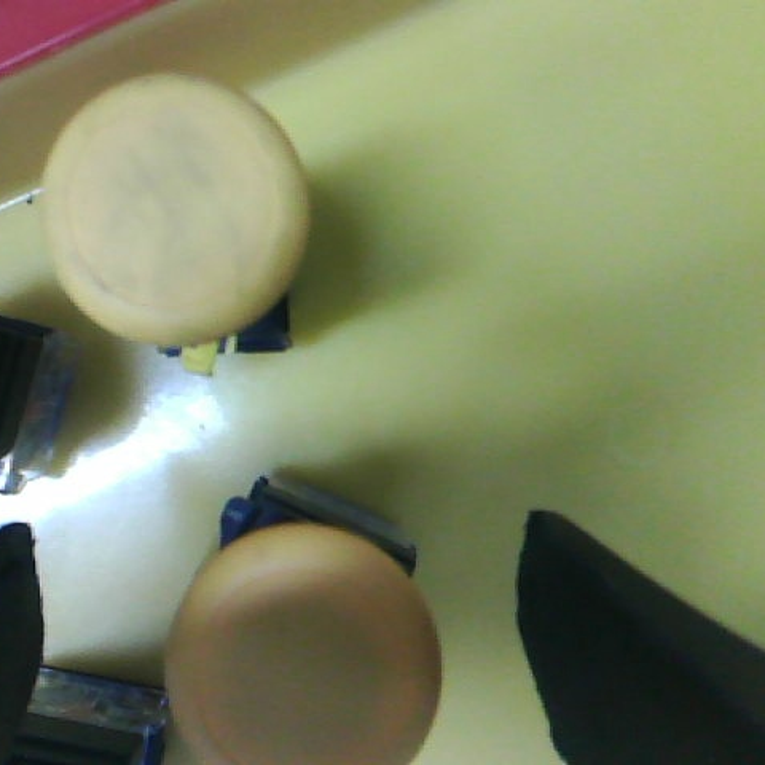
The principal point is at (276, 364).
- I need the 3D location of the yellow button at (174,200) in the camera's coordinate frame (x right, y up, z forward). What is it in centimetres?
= (-1.5, 2.4, 11.3)
